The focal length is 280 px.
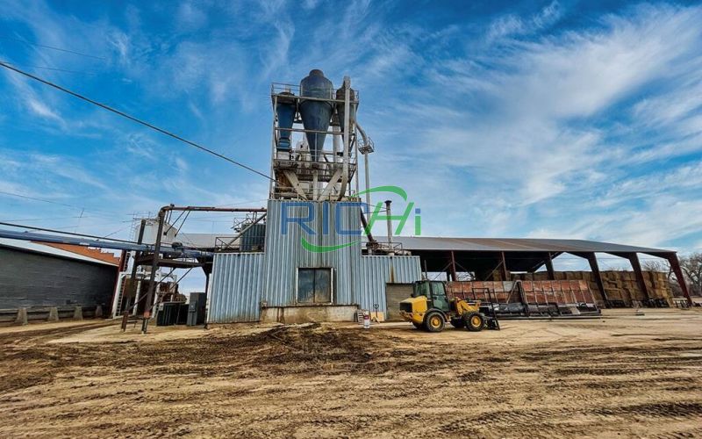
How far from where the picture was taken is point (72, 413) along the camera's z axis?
399 centimetres

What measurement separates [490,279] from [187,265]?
29667 mm

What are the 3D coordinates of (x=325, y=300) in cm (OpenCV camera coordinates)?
(-154, 483, 1683)

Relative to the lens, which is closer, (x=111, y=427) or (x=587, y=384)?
(x=111, y=427)

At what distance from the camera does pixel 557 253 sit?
99.0ft

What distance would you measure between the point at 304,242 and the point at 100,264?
72.0 ft

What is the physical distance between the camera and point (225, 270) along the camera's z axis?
16.2 m

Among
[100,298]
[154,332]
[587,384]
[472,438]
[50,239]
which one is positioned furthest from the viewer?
[100,298]

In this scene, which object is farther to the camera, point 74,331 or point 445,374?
point 74,331

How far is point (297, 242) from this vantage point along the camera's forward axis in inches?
688

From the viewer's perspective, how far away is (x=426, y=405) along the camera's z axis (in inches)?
164

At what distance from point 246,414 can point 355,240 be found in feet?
47.8

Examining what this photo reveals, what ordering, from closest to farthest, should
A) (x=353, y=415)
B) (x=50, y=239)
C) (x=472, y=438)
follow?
(x=472, y=438)
(x=353, y=415)
(x=50, y=239)

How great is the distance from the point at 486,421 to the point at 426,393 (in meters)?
1.16

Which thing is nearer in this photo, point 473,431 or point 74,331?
point 473,431

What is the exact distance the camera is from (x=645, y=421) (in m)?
3.59

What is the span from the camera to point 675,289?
187 feet

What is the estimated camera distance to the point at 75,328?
1526 centimetres

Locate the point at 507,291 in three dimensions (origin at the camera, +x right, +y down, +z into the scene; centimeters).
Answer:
(1143, 522, 2064)

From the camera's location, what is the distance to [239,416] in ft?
12.5

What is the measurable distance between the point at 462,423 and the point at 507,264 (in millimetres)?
35167

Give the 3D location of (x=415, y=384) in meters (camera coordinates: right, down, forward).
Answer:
(1.17, 2.97, 5.11)

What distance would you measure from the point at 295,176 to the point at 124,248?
1234 cm
